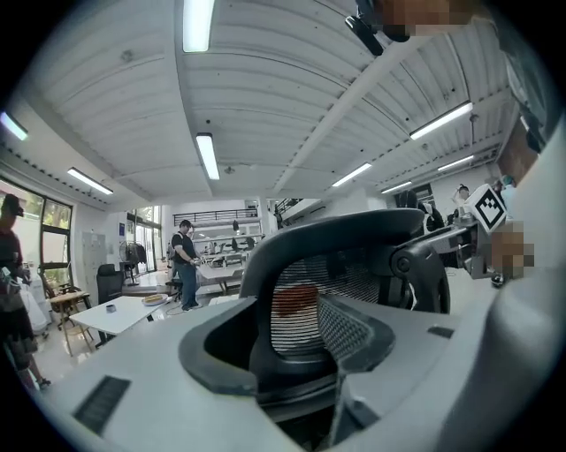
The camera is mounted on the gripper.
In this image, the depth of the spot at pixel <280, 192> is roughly four hundred fifteen centimetres.
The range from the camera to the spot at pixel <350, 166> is three hundred twelve centimetres.
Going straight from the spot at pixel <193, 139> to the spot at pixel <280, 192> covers two hundred ninety-four centimetres.
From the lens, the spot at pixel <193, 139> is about one hundred forty-five centimetres away.
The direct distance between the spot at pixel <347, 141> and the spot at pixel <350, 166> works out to one hundred eight centimetres.
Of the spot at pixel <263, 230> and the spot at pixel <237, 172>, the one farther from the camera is the spot at pixel <263, 230>.
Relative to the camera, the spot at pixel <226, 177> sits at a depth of three hundred centimetres.
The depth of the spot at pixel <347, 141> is two hundred eighteen centimetres.
